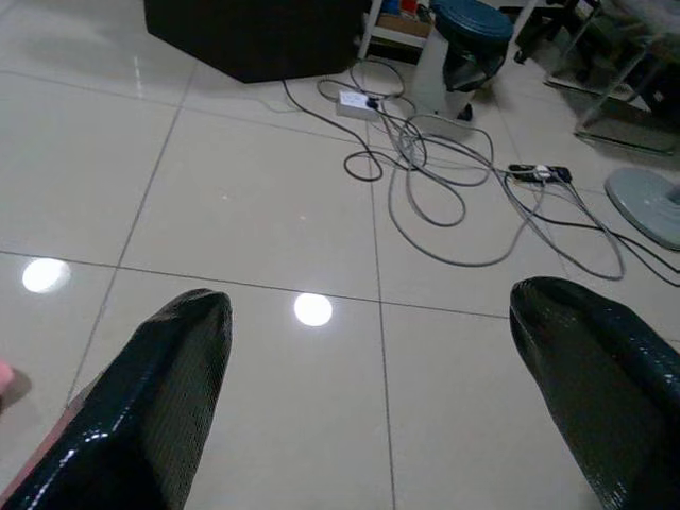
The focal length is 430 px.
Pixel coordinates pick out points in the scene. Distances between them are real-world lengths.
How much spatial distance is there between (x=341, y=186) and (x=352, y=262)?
0.249 m

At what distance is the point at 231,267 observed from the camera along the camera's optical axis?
91.9cm

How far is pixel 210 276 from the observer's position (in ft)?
2.932

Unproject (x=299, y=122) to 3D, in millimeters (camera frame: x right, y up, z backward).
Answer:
(-117, 383, -1276)

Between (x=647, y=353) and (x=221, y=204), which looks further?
(x=221, y=204)

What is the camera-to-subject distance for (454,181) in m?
1.281

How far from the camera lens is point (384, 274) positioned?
1.002m

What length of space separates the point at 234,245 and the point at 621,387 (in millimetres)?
928

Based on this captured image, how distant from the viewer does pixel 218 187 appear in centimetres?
104.3

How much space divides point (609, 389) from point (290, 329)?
0.818 meters

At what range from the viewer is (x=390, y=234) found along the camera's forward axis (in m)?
1.085

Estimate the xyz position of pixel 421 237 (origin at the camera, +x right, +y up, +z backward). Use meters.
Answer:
(0.211, 0.038, -1.105)

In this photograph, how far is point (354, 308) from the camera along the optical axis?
928 mm

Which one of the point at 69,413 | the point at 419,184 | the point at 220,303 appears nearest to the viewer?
the point at 69,413

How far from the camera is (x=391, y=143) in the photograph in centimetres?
131.9

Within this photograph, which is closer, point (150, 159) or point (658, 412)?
point (658, 412)

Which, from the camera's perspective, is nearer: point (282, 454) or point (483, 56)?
point (282, 454)

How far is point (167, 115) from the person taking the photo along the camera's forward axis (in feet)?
3.803

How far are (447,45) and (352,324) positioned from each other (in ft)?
2.996

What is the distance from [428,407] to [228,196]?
64.8 centimetres

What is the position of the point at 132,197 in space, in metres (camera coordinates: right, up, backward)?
(-0.463, 0.124, -0.969)

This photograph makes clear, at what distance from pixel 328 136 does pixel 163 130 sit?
0.452m

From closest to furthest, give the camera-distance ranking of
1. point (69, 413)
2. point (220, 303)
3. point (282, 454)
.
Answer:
point (69, 413) → point (220, 303) → point (282, 454)
